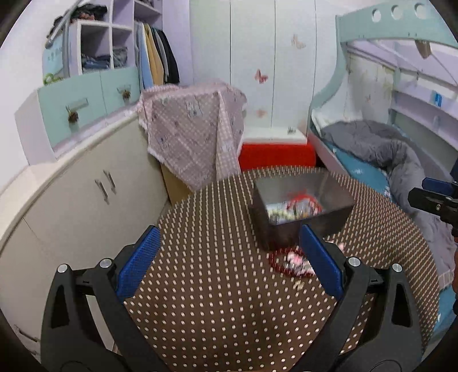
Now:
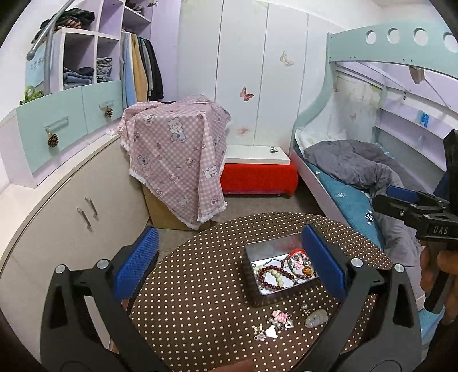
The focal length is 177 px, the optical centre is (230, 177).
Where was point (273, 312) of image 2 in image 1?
[287, 255]
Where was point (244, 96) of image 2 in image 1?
[259, 79]
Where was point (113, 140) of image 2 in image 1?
[131, 119]
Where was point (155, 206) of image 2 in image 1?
[173, 184]
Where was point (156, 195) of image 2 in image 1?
[174, 172]
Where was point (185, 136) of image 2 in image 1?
[202, 112]
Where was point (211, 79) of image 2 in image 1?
[226, 64]
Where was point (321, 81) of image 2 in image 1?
[334, 62]
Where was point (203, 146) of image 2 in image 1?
[219, 122]
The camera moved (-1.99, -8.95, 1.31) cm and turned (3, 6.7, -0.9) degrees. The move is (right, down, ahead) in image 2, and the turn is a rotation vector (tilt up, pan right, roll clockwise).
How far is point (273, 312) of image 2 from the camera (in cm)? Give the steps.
In image 1: (287, 255)
Lens distortion: too large to triangulate
Depth ~ 20.9 cm
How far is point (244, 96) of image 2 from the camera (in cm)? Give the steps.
In image 1: (259, 79)
Lens distortion: too large to triangulate
Depth ~ 145.2 cm
